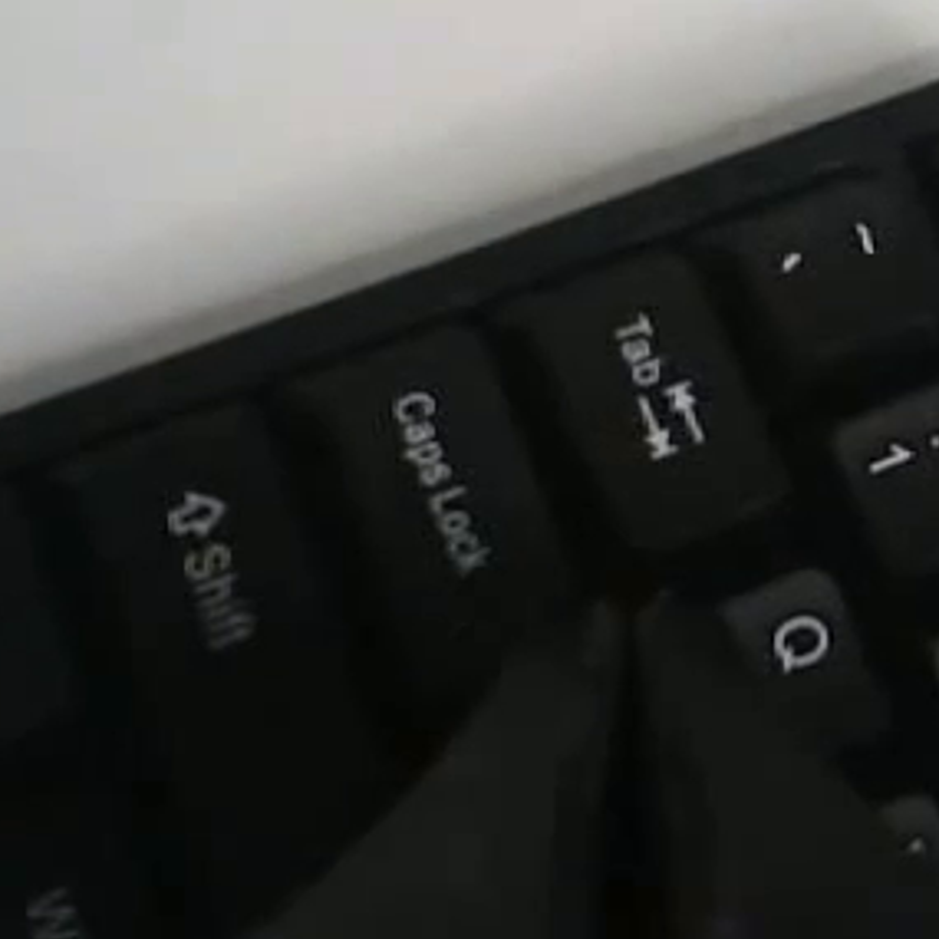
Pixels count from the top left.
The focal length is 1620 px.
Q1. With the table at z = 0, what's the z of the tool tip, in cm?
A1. 2.2 centimeters

